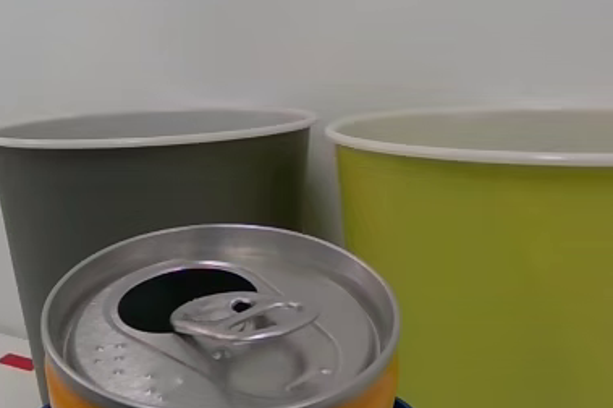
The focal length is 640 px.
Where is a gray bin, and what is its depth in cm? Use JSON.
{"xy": [152, 209], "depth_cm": 31.5}
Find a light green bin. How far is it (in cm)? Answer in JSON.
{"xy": [482, 363], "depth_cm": 25.0}
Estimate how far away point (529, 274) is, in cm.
22.9
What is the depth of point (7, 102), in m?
0.58
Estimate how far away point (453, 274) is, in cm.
24.6
